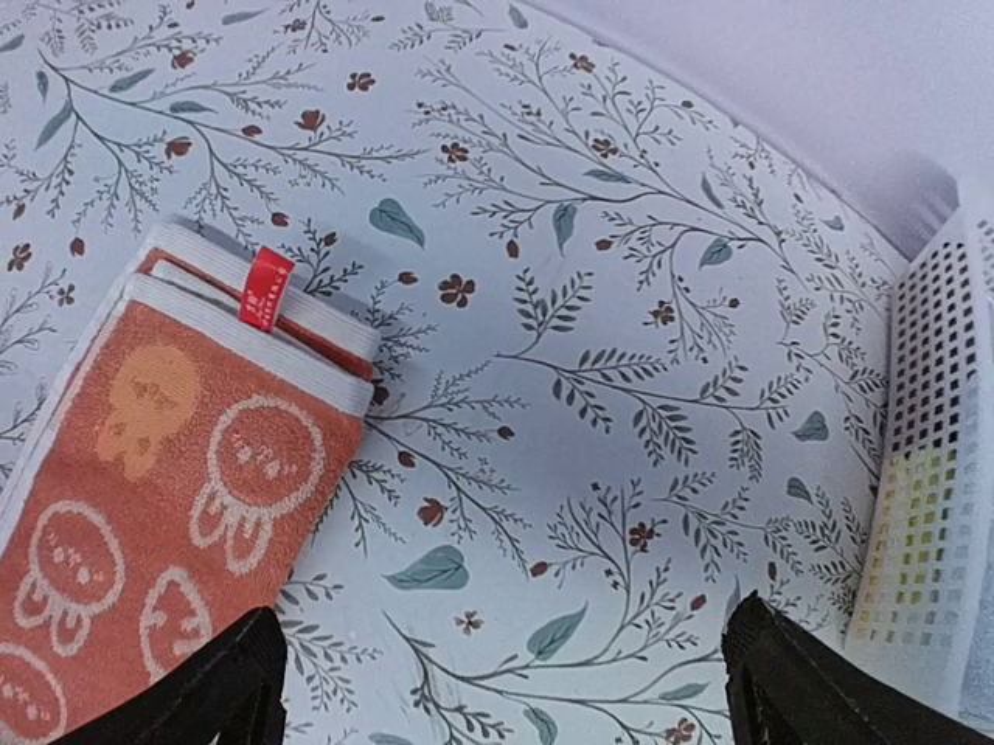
From the gripper's fingertips, what is the position of the red tag, in centimeters? Axes: x forward, y right, z down.
Answer: (9.0, -8.8, -8.4)
